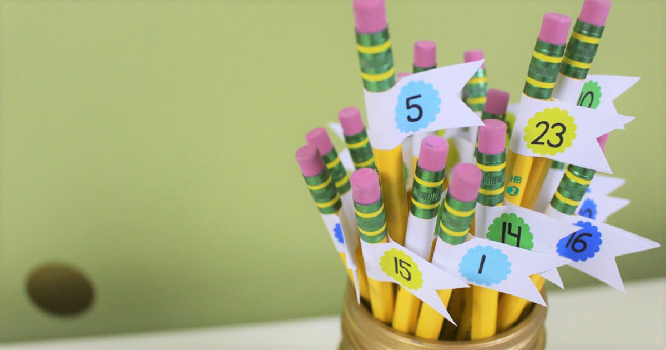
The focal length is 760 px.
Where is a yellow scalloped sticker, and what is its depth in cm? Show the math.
Pixel: (550, 131)
Edge pixels: (526, 142), (573, 120)
Size in the image = sqrt((573 - 526)^2 + (142 - 120)^2) = 52 px
Actual size: about 1.3 cm
Distance from the camera = focal length * actual size / size in the image = 760 * 1.3 / 52 = 19.0 cm
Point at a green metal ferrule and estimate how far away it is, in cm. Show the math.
Pixel: (376, 60)
Edge pixels: (372, 33), (380, 91)
Size in the image = sqrt((380 - 372)^2 + (91 - 33)^2) = 59 px
Actual size: about 1.4 cm
Distance from the camera = focal length * actual size / size in the image = 760 * 1.4 / 59 = 18.0 cm
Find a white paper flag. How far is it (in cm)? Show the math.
Pixel: (495, 265)
Edge pixels: (433, 254), (565, 264)
Size in the image = sqrt((565 - 433)^2 + (264 - 254)^2) = 132 px
Actual size: about 3.4 cm
Distance from the camera = focal length * actual size / size in the image = 760 * 3.4 / 132 = 19.6 cm
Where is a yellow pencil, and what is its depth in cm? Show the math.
Pixel: (535, 90)
Edge pixels: (500, 330), (550, 13)
Size in the image = sqrt((550 - 500)^2 + (330 - 13)^2) = 321 px
Actual size: about 7.8 cm
Distance from the camera = focal length * actual size / size in the image = 760 * 7.8 / 321 = 18.5 cm
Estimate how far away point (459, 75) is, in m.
0.182
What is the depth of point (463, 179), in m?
0.175
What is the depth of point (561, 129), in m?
0.190
